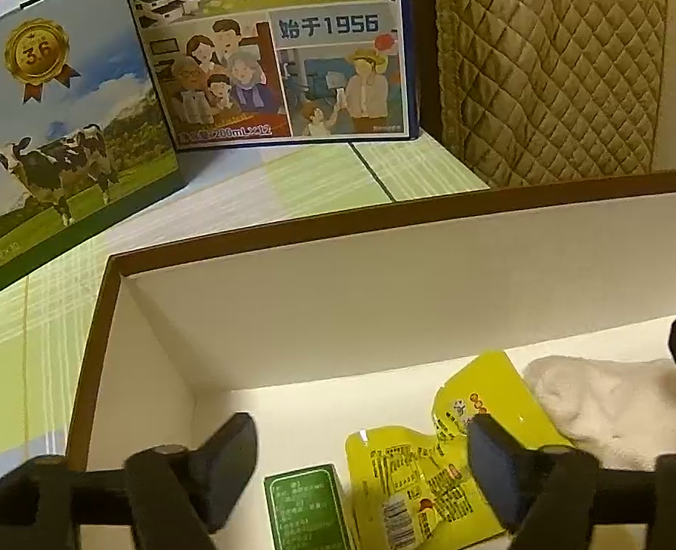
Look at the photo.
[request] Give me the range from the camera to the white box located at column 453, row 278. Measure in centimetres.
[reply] Its depth is about 25.9 cm.
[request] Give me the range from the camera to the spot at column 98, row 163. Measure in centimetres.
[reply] Its depth is about 39.6 cm.
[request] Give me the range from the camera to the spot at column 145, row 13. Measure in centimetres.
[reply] Its depth is about 39.3 cm.
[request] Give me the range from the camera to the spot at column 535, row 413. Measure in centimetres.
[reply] Its depth is about 22.0 cm.
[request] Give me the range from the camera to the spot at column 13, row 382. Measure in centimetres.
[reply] Its depth is about 33.9 cm.
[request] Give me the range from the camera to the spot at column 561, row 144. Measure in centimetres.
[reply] Its depth is about 67.4 cm.
